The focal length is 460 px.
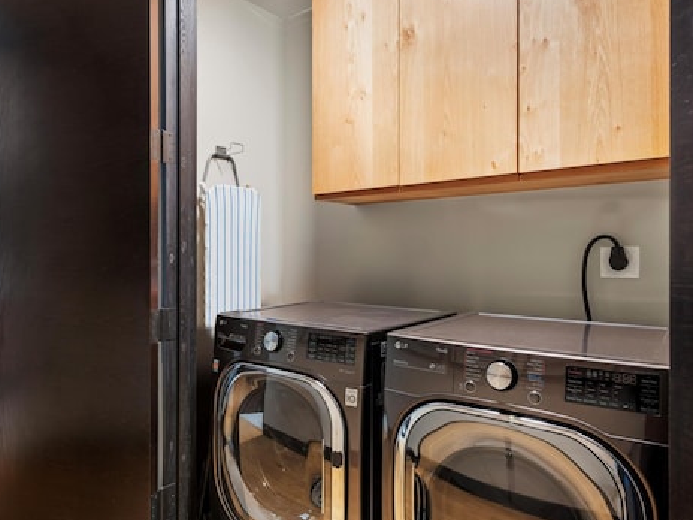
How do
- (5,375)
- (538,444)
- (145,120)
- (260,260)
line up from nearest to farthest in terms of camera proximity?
(538,444) < (145,120) < (5,375) < (260,260)

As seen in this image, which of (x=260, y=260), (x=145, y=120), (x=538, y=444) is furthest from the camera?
(x=260, y=260)

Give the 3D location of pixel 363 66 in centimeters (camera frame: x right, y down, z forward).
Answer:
(6, -76, 182)

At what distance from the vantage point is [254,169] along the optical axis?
2334 mm

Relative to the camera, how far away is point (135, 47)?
53.6 inches

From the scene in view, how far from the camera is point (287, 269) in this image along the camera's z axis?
2.49 metres

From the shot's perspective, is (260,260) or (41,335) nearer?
(41,335)

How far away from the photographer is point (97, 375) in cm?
145

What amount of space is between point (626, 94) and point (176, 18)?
133 cm

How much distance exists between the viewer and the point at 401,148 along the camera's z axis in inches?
68.5

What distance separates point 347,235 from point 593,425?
1494 mm

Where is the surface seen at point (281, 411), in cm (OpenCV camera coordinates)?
(-23, 52, 160)

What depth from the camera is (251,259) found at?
215 cm

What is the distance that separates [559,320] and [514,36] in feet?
3.18

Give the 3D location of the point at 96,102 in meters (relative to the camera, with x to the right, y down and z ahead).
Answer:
(-0.81, -0.51, 1.42)

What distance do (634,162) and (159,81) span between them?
1.39 m

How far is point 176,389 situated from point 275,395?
337 millimetres

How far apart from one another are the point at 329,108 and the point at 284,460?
54.0 inches

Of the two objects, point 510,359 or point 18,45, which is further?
point 18,45

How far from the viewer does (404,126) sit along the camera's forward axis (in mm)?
1727

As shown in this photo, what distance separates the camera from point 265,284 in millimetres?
2378

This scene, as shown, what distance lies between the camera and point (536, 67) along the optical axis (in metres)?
1.44
